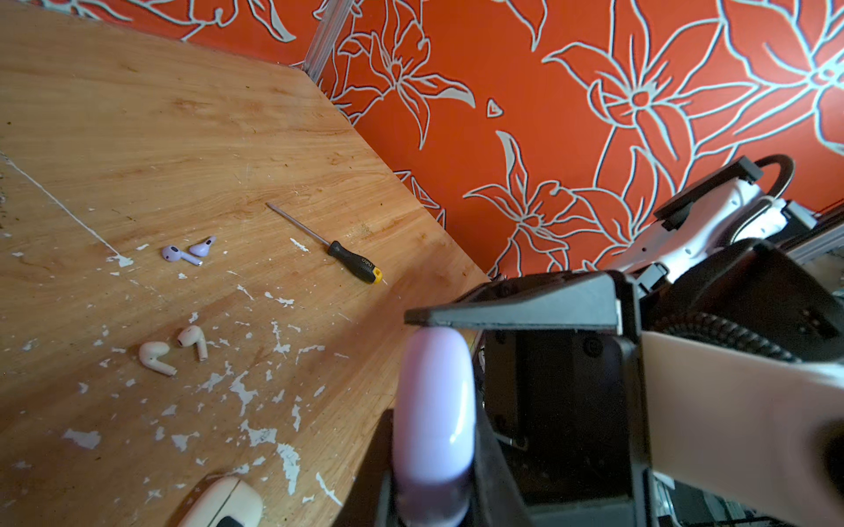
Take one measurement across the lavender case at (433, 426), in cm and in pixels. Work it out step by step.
Actual span ≈ 1.9 cm
Edges: (393, 425), (475, 428)
Apparent span = sqrt((475 - 393)^2 + (428 - 425)^2) = 82 px
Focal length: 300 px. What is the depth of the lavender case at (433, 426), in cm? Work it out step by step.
Distance = focal length * actual span / apparent span = 300 * 1.9 / 82 = 7.0 cm
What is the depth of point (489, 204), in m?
0.76
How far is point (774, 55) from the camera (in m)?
0.49
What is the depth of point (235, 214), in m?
0.38
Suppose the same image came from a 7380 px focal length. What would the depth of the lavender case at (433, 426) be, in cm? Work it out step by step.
Distance = focal length * actual span / apparent span = 7380 * 1.9 / 82 = 171.0 cm
